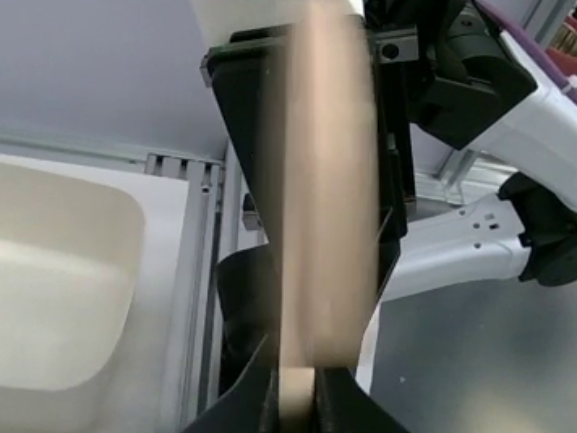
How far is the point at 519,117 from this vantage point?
377 mm

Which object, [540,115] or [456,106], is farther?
[540,115]

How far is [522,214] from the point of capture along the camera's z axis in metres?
0.52

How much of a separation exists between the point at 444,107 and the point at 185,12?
1.407ft

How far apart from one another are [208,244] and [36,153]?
0.24 metres

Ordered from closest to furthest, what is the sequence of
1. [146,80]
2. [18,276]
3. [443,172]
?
[18,276] < [146,80] < [443,172]

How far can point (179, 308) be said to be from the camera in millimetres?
641

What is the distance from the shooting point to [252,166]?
234 millimetres

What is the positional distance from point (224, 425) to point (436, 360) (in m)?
0.61

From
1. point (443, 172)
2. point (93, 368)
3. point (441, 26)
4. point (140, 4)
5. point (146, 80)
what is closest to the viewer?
point (441, 26)

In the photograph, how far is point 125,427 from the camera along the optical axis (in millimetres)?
551

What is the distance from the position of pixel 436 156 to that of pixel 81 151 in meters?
0.45

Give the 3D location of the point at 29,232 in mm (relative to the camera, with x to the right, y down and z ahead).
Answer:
(-253, 17, 625)

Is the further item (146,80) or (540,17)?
(146,80)

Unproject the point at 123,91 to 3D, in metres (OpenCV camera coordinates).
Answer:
(-0.191, -0.144, 0.755)

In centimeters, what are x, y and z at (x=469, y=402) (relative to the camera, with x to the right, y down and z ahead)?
(18.8, 19.4, 63.7)

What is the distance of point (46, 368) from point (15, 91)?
1.164ft

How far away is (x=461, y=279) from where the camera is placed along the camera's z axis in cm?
52.2

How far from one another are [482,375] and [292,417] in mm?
612

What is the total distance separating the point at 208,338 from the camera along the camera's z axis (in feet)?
2.06

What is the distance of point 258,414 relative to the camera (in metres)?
0.09

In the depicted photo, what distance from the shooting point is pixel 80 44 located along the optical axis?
70.9 cm

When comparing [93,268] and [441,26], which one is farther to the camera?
[93,268]
